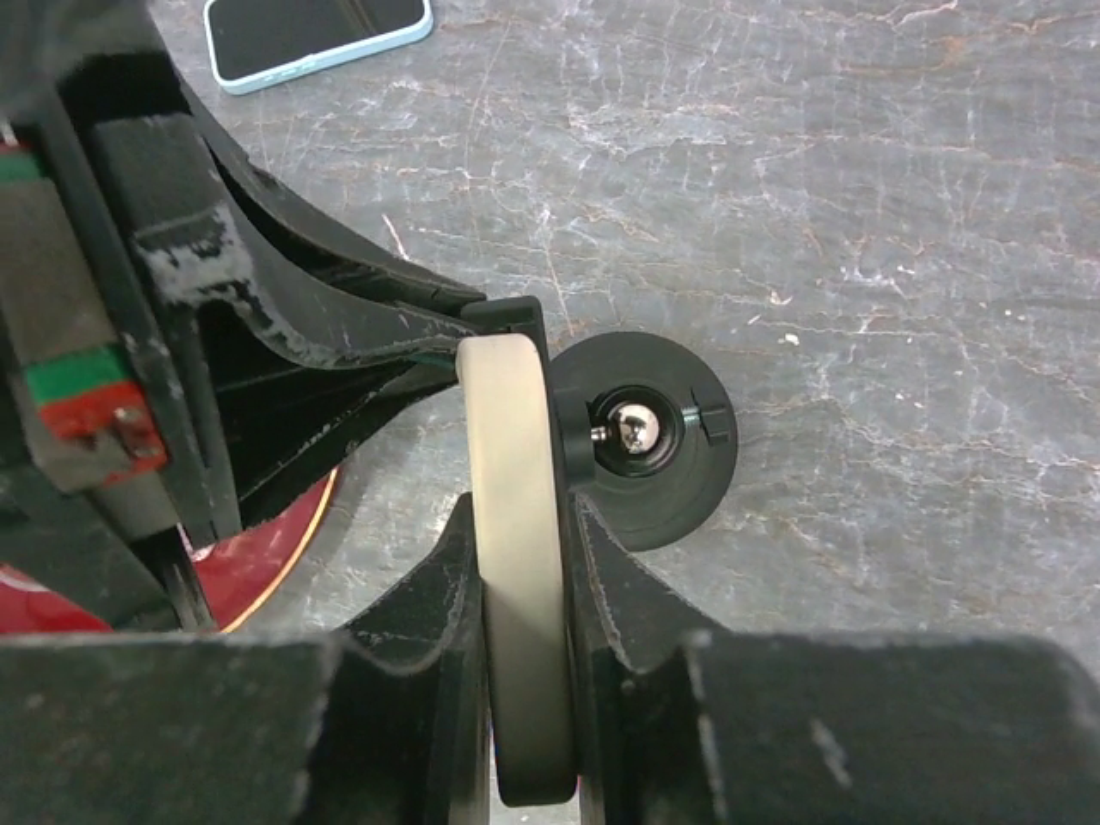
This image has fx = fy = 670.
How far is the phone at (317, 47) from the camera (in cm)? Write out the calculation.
Physical size: about 12.8 cm
Edge pixels: (208, 47), (396, 47)
Size in the image = 396 - 208 = 188 px
Depth = focal length * physical size / size in the image = 670 * 12.8 / 188 = 45.6 cm
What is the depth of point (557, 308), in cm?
39.3
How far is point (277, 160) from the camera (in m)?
0.43
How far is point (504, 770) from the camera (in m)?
0.10
